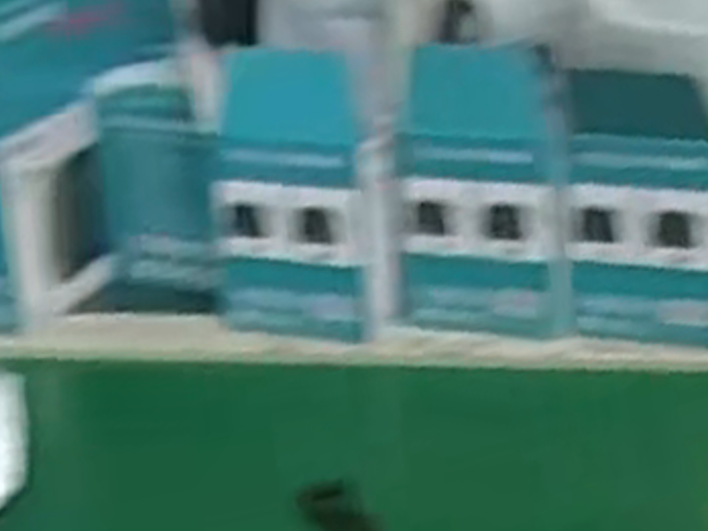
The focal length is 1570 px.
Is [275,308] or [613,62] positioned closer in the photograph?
[613,62]

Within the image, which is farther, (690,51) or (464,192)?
(464,192)

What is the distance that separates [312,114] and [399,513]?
8.40 inches

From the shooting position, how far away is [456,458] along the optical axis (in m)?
0.83

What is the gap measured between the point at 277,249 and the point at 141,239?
0.12 metres

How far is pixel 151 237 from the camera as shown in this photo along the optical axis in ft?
2.98

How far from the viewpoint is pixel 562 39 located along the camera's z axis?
0.77 meters

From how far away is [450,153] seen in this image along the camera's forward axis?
81.0 centimetres

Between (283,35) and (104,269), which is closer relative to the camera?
(283,35)

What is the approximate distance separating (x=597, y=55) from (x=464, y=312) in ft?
0.54

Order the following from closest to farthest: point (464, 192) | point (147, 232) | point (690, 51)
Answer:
point (690, 51) → point (464, 192) → point (147, 232)

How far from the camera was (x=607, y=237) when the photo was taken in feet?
2.63

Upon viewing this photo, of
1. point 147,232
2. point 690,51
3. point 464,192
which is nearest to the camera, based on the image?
point 690,51

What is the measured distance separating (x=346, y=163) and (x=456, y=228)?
0.225 ft

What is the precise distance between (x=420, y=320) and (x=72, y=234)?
8.42 inches

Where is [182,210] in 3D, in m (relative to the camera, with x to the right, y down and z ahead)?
(-0.096, -0.031, 0.896)

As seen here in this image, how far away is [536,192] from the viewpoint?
80.2cm

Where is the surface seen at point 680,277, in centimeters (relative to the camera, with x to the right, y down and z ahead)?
(17.0, 0.7, 80.9)

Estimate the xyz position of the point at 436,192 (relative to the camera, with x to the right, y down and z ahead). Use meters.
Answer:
(0.043, -0.038, 0.820)

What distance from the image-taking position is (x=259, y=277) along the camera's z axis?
845mm

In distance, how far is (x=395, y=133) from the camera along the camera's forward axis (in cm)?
81.3

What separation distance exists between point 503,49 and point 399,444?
0.21 m

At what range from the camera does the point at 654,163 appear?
77.2 cm
